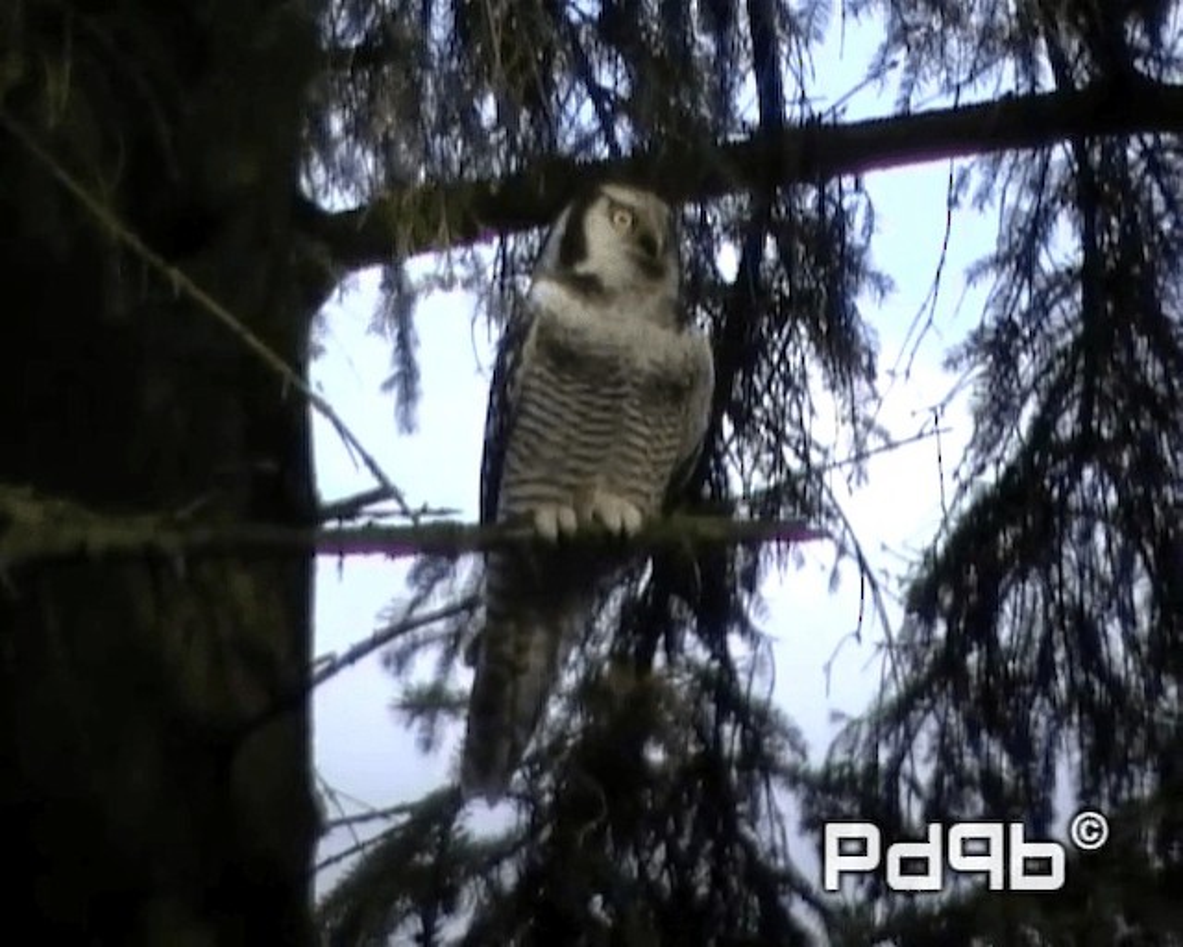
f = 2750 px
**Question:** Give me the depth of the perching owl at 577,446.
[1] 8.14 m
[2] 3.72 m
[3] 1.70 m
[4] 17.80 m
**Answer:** 3

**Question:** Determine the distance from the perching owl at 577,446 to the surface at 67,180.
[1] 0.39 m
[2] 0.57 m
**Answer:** 1

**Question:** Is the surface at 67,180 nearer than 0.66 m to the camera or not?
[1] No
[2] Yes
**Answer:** 1

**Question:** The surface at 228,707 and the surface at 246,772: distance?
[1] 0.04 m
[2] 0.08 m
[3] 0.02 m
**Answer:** 1

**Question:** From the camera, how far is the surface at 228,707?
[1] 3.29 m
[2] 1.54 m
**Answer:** 2

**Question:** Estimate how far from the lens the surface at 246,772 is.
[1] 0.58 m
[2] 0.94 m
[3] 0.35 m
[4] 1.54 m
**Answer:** 4

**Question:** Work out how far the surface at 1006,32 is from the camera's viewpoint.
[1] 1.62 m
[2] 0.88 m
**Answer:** 1

